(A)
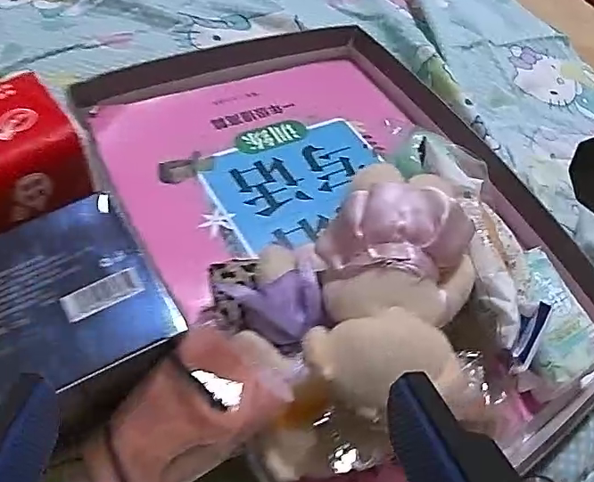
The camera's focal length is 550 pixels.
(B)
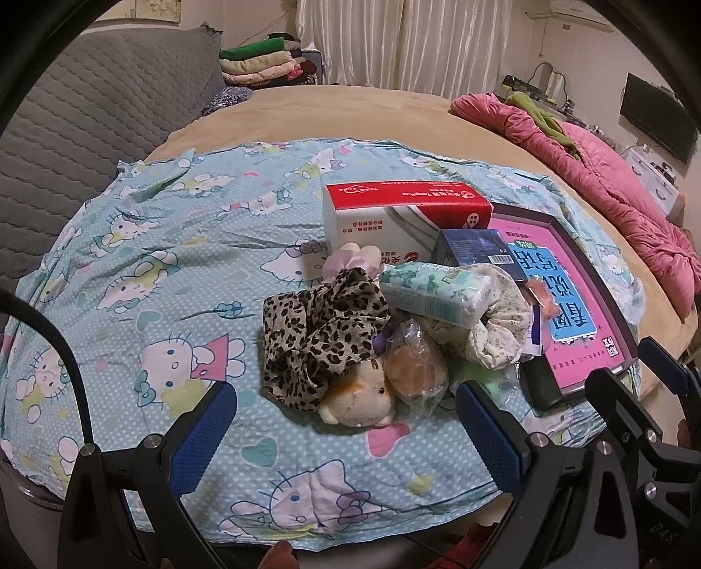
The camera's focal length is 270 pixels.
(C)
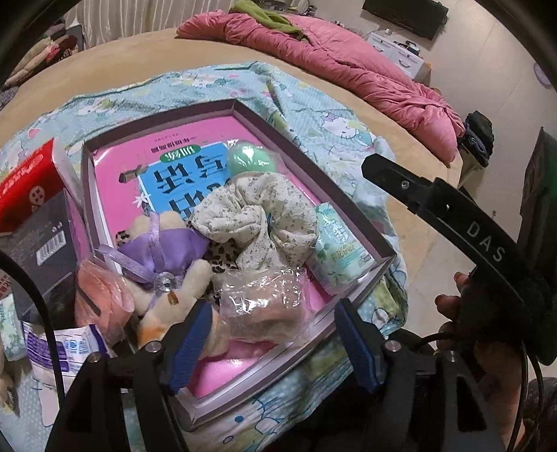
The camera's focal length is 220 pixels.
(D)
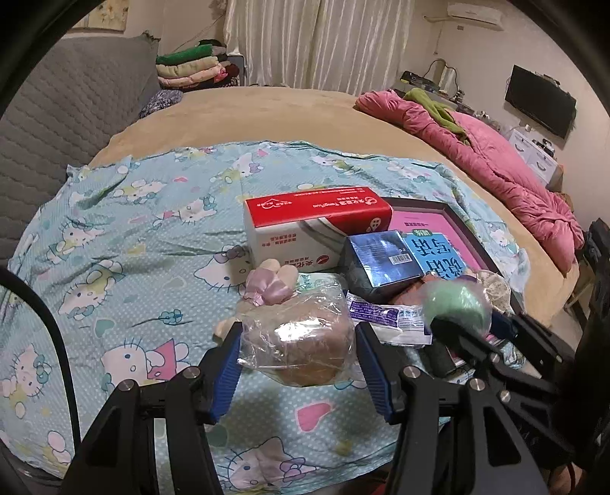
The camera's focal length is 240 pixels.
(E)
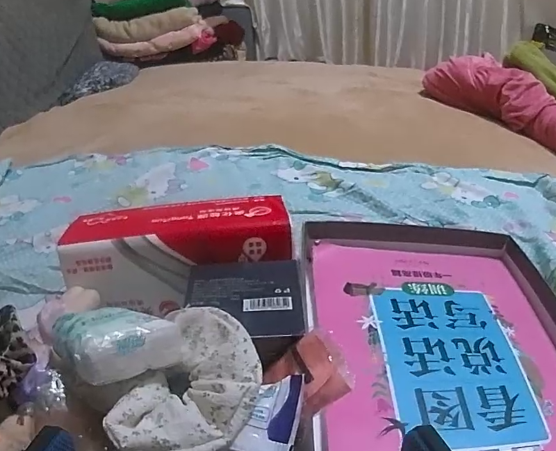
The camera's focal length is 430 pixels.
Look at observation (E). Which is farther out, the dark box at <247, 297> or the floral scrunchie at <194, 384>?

the dark box

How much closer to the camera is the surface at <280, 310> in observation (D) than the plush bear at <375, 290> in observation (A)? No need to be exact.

3 inches

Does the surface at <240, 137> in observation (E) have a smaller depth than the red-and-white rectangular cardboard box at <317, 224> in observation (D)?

no

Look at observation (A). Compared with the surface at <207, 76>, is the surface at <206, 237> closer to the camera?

yes

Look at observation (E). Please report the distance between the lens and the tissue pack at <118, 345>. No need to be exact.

7 inches

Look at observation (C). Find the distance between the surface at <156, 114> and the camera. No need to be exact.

9 inches

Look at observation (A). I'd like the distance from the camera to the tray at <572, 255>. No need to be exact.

12 inches

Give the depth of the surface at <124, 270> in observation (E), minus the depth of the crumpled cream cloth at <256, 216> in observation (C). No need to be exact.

6 inches

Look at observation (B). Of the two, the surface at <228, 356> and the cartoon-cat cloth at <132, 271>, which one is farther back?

the cartoon-cat cloth at <132, 271>

